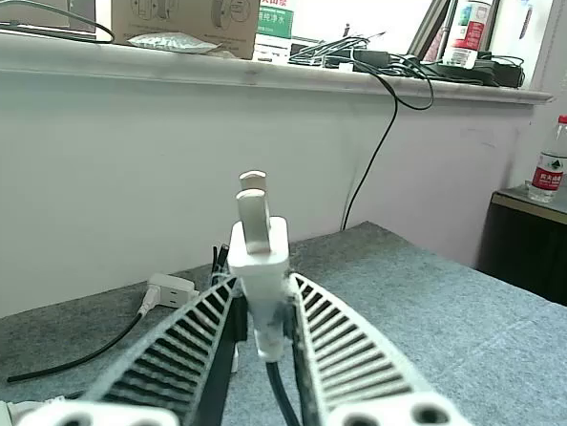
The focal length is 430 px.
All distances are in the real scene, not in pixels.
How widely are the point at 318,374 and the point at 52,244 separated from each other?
0.413 meters

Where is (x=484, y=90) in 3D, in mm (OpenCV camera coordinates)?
(362, -221, 789)

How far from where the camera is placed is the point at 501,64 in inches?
33.41

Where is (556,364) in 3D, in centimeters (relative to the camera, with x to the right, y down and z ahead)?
(28.9, 16.1, 46.1)

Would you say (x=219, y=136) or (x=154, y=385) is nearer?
(x=154, y=385)

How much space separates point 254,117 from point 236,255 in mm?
436

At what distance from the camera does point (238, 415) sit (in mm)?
350

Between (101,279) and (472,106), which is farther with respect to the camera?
(472,106)

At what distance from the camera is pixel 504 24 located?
916 millimetres

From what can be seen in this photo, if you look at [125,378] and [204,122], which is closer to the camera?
[125,378]

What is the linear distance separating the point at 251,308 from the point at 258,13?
43.7 centimetres

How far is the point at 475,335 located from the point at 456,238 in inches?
21.65

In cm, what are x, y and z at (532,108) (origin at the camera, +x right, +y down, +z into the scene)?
(56.3, -23.7, 99.2)

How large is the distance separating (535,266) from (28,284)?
1176 mm

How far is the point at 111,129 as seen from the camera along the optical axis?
1.392 feet

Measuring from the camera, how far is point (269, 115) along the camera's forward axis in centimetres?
54.5

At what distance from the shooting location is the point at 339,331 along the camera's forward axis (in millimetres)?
100

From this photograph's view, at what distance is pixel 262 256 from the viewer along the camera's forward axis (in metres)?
0.113

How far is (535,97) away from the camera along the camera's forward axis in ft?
3.048

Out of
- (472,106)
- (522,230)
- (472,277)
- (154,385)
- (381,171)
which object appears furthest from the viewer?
(522,230)

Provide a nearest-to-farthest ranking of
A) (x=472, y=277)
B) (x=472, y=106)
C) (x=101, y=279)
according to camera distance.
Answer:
(x=101, y=279) → (x=472, y=277) → (x=472, y=106)

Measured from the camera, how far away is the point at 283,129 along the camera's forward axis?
56.8cm

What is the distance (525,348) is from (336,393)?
49.3cm
